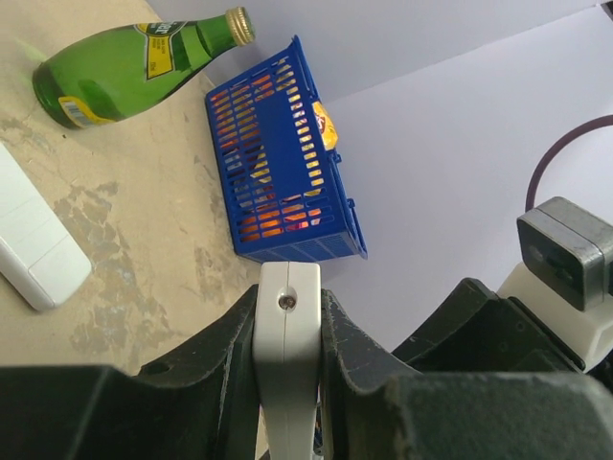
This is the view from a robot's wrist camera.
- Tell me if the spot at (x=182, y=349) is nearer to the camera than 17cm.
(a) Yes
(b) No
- (a) Yes
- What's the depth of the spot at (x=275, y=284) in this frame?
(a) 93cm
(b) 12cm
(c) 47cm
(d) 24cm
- (b) 12cm
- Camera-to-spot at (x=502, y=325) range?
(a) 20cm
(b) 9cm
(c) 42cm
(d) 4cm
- (a) 20cm
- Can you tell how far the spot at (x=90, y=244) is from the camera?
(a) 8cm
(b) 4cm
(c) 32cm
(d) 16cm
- (c) 32cm
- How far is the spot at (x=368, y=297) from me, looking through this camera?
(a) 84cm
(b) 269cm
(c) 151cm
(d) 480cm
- (a) 84cm
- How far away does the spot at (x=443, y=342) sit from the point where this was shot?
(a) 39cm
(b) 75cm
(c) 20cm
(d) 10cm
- (c) 20cm
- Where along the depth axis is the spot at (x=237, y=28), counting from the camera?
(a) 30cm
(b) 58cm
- (a) 30cm
